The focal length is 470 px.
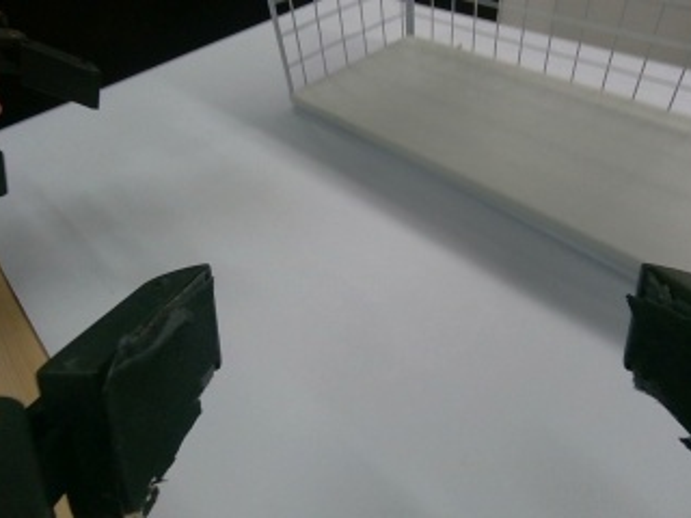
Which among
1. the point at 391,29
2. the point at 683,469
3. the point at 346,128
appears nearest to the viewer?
the point at 683,469

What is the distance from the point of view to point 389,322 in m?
0.25

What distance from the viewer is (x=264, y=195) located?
34.0 centimetres

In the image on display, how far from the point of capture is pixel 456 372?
8.81 inches

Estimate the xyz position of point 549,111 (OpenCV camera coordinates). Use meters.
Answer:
(0.153, -0.111, 0.339)

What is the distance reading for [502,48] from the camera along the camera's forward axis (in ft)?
1.46

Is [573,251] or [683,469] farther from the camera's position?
[573,251]

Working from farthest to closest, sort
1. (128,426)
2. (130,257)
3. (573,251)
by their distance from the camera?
(130,257)
(573,251)
(128,426)

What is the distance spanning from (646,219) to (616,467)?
14.2 cm

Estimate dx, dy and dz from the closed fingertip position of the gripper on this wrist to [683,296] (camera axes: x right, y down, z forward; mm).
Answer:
(40, 0, -35)

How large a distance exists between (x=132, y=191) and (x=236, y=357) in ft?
0.61

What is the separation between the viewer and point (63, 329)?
0.916 feet

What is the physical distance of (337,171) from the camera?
1.136 feet

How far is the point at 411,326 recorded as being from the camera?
24.6cm

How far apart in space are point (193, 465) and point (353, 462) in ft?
0.24

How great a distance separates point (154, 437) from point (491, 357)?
18.5 cm

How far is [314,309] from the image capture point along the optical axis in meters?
0.26

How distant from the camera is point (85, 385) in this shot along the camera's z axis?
6.0 cm

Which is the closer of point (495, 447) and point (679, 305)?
point (679, 305)

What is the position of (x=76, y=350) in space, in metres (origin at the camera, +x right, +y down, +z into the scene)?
(-0.036, 0.012, 0.065)

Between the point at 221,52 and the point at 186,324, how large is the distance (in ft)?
1.67

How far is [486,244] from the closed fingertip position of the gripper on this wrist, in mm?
179

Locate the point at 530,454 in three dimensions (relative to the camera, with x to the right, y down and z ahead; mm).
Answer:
(78, 83, 193)

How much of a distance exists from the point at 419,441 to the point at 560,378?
0.238ft

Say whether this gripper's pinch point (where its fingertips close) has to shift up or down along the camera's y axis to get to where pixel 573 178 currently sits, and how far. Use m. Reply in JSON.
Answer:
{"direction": "up", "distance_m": 0.057}

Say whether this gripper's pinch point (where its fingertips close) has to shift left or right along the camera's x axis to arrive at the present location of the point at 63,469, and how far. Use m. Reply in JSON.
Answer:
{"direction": "left", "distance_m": 0.054}

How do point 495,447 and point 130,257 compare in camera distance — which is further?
point 130,257
